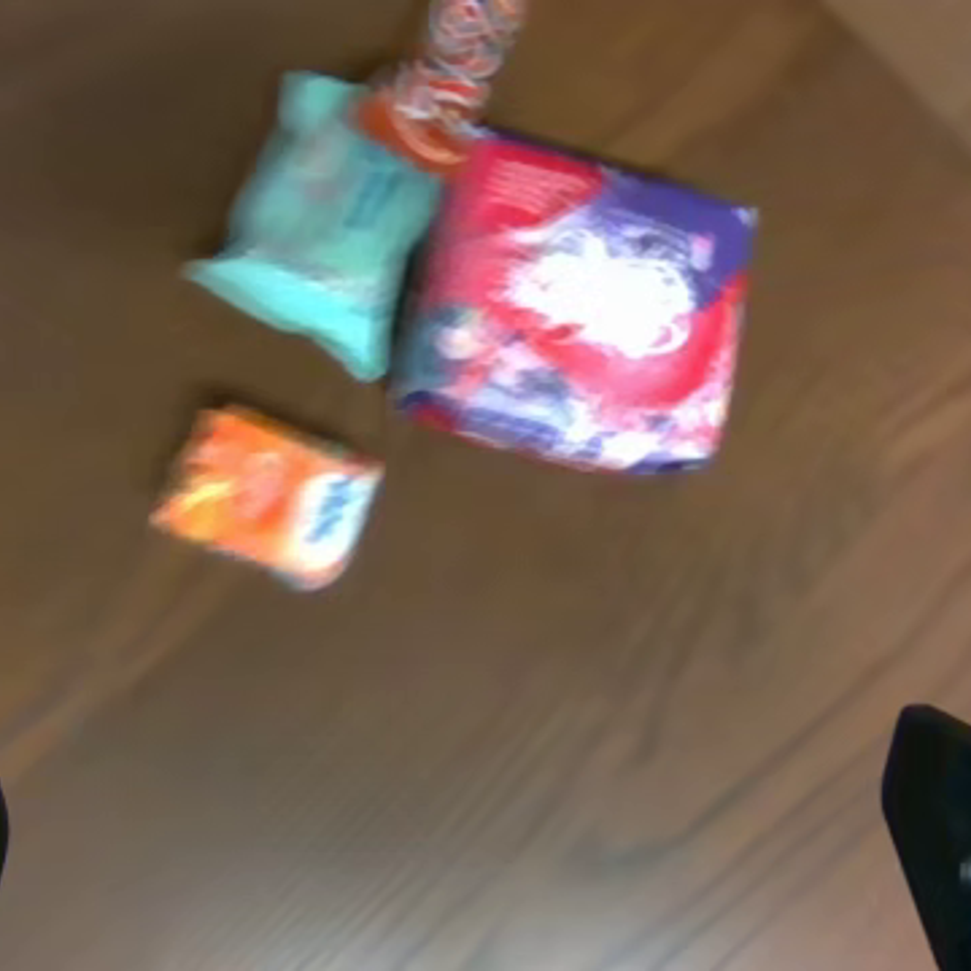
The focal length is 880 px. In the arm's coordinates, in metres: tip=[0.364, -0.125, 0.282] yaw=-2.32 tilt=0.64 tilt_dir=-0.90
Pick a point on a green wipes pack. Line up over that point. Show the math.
Green wipes pack: at (335, 203)
Where the gripper would land: (348, 699)
Error right in the picture ≈ -0.011 m
Error up in the picture ≈ 0.211 m
Picture right, in the arm's axes = (cos(yaw), sin(yaw)) = (cos(-2.32), sin(-2.32)) = (-0.681, -0.732)
Picture up, in the arm's axes = (-sin(yaw), cos(yaw)) = (0.732, -0.681)
Move = error right * picture right + error up * picture up = -0.011 * (-0.681, -0.732) + 0.211 * (0.732, -0.681) = (0.162, -0.136) m
New position = tip + move = (0.364, -0.125) + (0.162, -0.136) = (0.526, -0.261) m
Distance to move = sqrt(0.162^2 + (-0.136)^2) = 0.212 m
Lined up before the move (within 0.02 m)? 0.212 >= 0.02, so no
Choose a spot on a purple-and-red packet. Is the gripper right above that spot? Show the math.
Purple-and-red packet: at (575, 325)
Where the gripper would land: (348, 699)
Error right in the picture ≈ 0.087 m
Error up in the picture ≈ 0.150 m
Picture right, in the arm's axes = (cos(yaw), sin(yaw)) = (cos(-2.32), sin(-2.32)) = (-0.681, -0.732)
Picture up, in the arm's axes = (-sin(yaw), cos(yaw)) = (0.732, -0.681)
Move = error right * picture right + error up * picture up = 0.087 * (-0.681, -0.732) + 0.150 * (0.732, -0.681) = (0.051, -0.166) m
New position = tip + move = (0.364, -0.125) + (0.051, -0.166) = (0.415, -0.291) m
Distance to move = sqrt(0.051^2 + (-0.166)^2) = 0.174 m
Lined up (within 0.02 m)? 0.174 >= 0.02, so no
